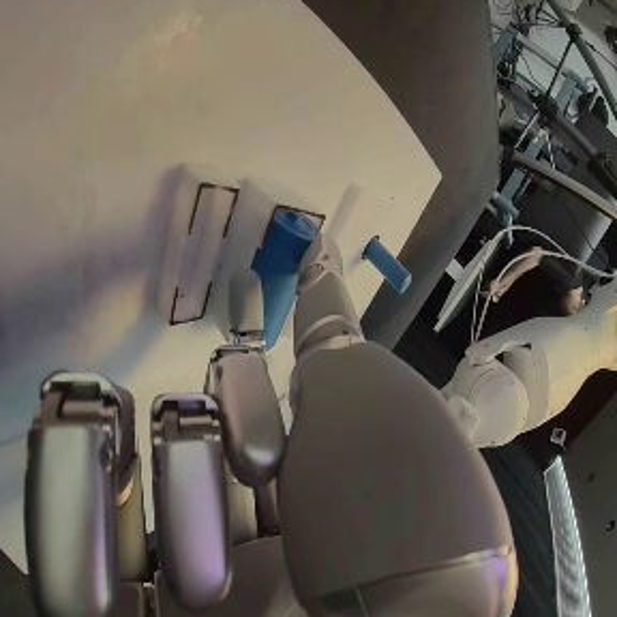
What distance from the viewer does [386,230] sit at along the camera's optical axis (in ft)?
0.850

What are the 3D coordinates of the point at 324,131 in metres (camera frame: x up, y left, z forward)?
(0.072, -0.008, 0.140)

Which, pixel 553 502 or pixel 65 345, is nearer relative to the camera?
pixel 65 345

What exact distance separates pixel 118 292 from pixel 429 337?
7.219 ft

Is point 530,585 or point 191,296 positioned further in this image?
point 530,585

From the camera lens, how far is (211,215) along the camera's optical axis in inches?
4.14

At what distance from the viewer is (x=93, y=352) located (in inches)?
4.08

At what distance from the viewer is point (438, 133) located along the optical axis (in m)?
0.234

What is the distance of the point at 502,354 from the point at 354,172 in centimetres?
28.3

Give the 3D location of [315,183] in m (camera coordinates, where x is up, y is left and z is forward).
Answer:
(0.055, -0.004, 0.157)

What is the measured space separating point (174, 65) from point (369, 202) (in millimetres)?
158

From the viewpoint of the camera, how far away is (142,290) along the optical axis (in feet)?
0.362

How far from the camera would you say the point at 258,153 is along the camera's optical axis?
0.119 meters

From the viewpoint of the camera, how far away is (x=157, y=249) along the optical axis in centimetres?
10.7

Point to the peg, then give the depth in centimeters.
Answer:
(279, 266), 12.8 centimeters

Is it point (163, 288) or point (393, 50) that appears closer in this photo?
point (163, 288)

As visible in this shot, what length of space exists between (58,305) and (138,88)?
65mm

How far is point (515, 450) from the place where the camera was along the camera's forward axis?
198.1cm
